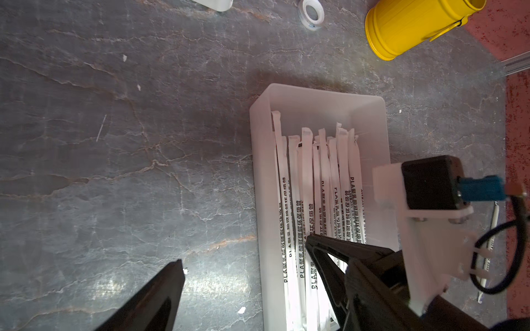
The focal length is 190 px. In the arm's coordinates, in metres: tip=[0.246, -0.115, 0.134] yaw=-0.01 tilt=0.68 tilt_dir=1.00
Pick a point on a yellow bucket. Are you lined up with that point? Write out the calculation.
Yellow bucket: pixel (402, 22)
Going straight down, the gripper lands at: (219, 221)
Error right in the picture ≈ 0.259 m
Error up in the picture ≈ 0.269 m
Picture right, in the arm's axes = (cos(yaw), sin(yaw)) = (cos(-0.01), sin(-0.01)) = (1.000, -0.010)
Picture up, in the arm's axes = (-sin(yaw), cos(yaw)) = (0.010, 1.000)
Move = error right × picture right + error up × picture up = 0.259 × (1.000, -0.010) + 0.269 × (0.010, 1.000) = (0.262, 0.266) m
New position = tip + move = (0.246, -0.115) + (0.262, 0.266) = (0.508, 0.151) m
Length of the move = √(0.262² + 0.266²) = 0.373 m
Lined up (within 0.02 m)? 0.373 ≥ 0.02, so no
